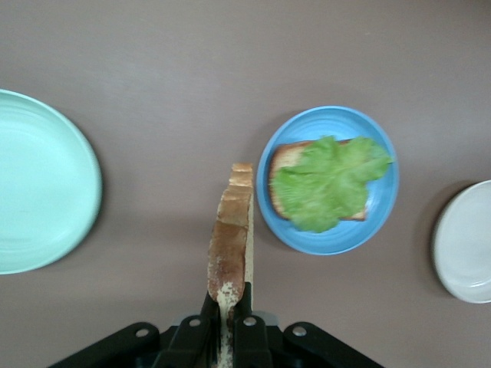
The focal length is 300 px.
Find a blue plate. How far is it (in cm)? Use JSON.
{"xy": [383, 207], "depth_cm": 41.9}
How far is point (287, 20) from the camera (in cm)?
37.6
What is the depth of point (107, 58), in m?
0.343
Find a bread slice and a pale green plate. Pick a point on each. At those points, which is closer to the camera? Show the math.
Bread slice: pixel (229, 237), depth ≈ 13.5 cm
Pale green plate: pixel (46, 185), depth ≈ 34.1 cm
Comparison: 13.5 < 34.1
Closer: bread slice
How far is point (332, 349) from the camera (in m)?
0.098
